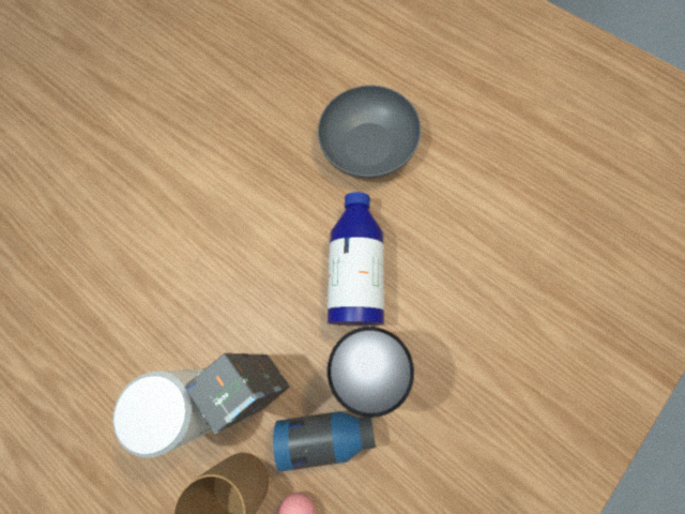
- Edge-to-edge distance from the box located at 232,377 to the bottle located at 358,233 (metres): 0.076
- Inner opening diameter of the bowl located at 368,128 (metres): 0.122
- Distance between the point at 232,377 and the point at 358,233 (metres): 0.188
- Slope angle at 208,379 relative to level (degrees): 0
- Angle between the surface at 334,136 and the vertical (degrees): 59
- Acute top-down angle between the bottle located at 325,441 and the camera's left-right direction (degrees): 8
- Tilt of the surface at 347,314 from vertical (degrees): 75
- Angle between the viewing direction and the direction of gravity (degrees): 15
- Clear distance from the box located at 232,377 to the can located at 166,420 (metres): 0.007
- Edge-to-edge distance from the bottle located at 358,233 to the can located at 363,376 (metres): 0.008
